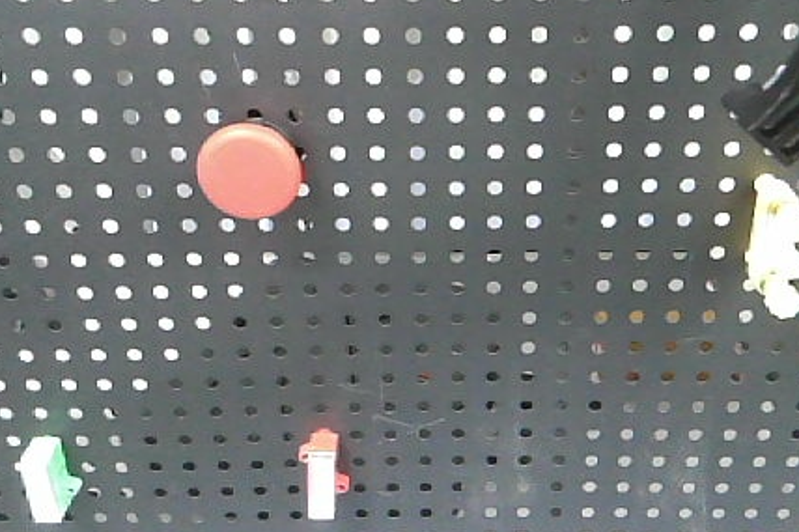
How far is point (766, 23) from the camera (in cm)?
34.8
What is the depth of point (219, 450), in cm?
43.2
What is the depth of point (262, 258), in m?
0.386
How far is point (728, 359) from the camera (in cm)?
41.3
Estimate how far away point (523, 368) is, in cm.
41.5
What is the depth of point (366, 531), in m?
0.456
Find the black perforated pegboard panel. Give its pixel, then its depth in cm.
(396, 267), 39.2 cm
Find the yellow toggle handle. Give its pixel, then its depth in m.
(784, 221), 0.344 m
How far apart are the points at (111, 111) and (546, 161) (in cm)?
17.2
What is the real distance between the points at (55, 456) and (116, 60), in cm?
19.0
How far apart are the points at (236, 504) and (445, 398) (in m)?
0.119
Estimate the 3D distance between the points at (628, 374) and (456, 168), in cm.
12.5
